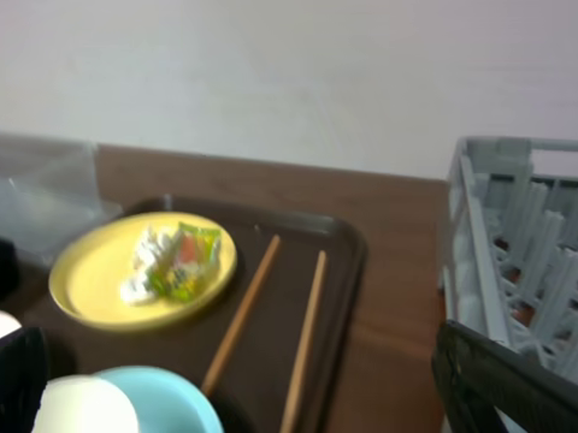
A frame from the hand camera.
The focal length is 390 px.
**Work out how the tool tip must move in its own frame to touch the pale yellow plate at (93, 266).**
Left: 6.0 inches, down: 6.1 inches and forward: 11.3 inches

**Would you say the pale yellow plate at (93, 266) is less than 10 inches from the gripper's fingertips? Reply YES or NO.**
NO

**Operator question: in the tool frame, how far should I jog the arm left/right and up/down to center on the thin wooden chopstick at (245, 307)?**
Right: 0.4 inches and down: 5.9 inches

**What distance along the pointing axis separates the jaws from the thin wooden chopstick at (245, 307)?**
8.4 inches

